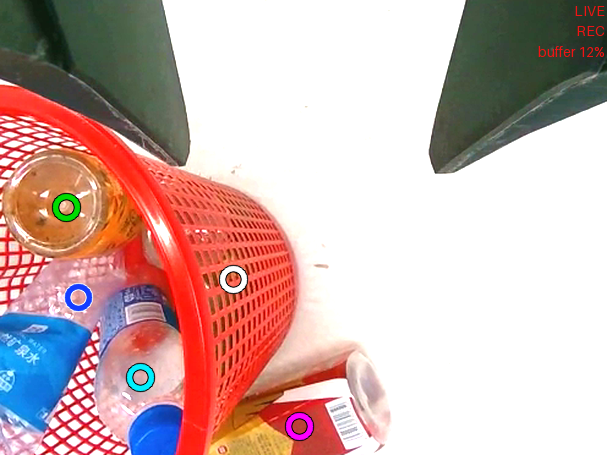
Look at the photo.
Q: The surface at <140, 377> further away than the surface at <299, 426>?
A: nope
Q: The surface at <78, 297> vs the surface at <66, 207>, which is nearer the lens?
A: the surface at <66, 207>
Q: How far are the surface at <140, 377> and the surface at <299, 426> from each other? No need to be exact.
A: approximately 13 centimetres
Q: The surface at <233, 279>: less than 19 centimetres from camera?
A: nope
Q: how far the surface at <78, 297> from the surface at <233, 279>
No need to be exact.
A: approximately 13 centimetres
